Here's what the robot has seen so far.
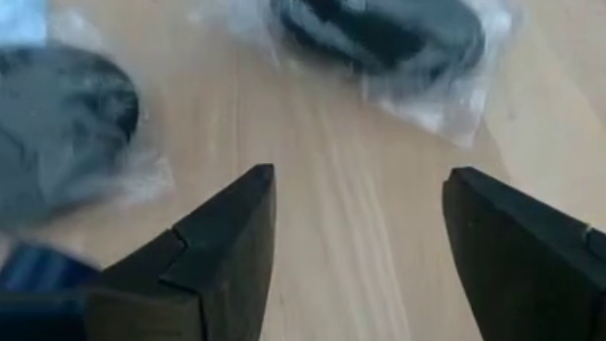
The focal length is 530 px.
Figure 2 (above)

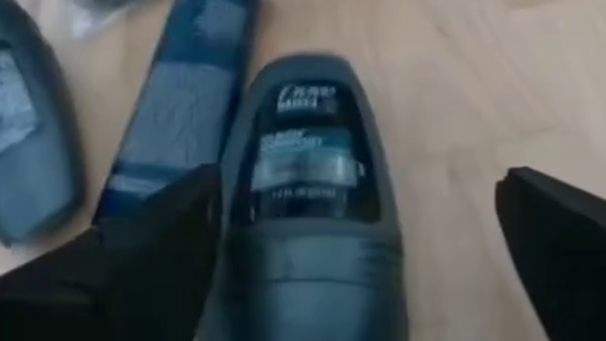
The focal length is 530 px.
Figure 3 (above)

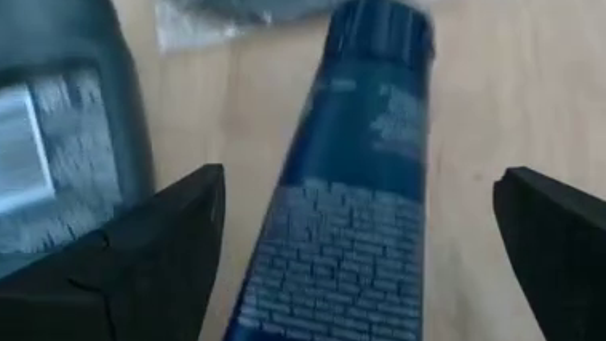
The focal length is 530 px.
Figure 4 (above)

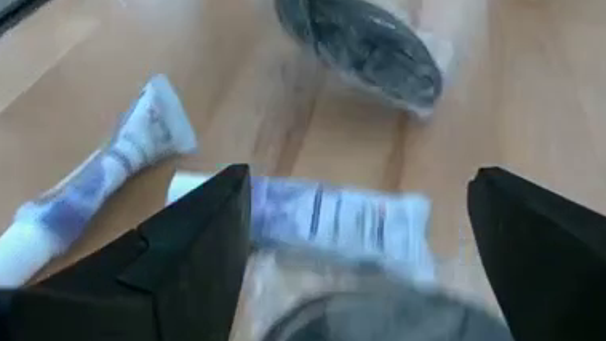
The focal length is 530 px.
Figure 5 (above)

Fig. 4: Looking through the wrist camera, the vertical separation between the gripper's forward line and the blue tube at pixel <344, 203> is 3 mm down.
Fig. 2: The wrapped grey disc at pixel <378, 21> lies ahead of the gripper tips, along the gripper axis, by 122 mm.
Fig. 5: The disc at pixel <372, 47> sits 142 mm from the gripper's fingertips.
